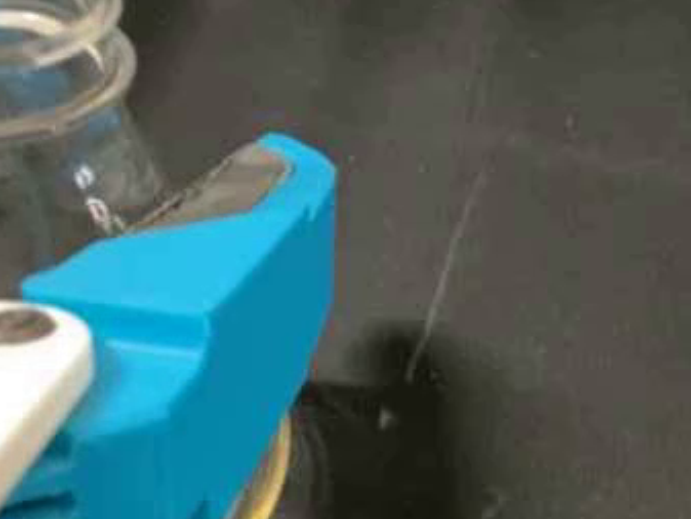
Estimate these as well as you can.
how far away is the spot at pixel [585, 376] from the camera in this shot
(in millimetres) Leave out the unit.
213
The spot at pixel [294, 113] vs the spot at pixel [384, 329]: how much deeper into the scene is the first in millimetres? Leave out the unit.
78
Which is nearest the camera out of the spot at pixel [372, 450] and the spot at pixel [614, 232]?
spot at pixel [372, 450]
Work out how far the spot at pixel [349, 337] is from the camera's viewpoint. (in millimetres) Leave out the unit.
231
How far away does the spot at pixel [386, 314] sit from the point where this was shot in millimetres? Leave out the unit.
235
